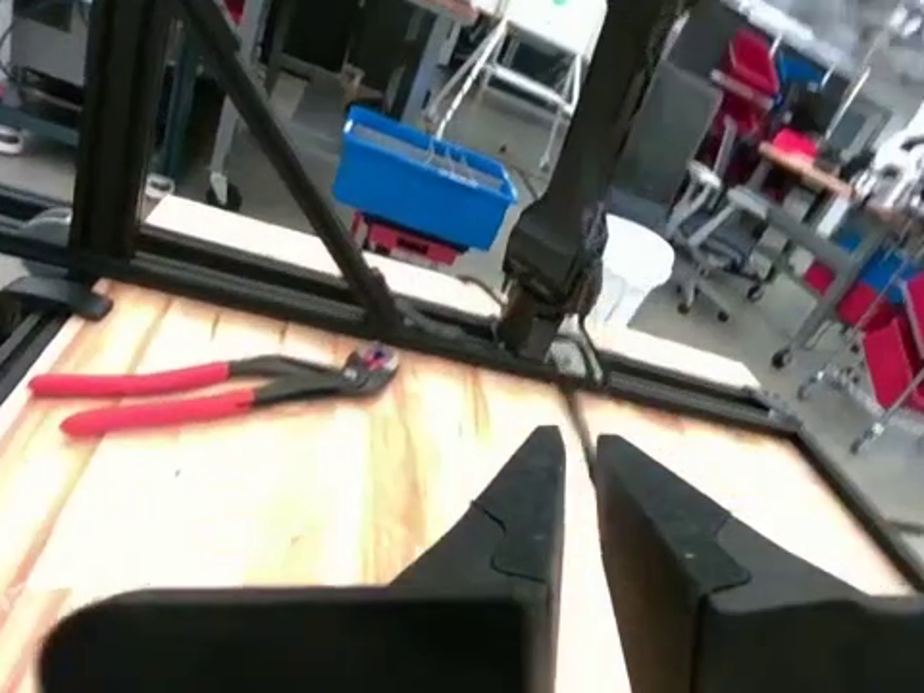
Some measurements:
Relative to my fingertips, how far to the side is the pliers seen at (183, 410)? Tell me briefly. 22.1 centimetres to the left.
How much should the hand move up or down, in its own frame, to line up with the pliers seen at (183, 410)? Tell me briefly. Shift 11.4 centimetres down.
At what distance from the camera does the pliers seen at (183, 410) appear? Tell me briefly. The pliers seen at (183, 410) sit about 38.3 centimetres away.
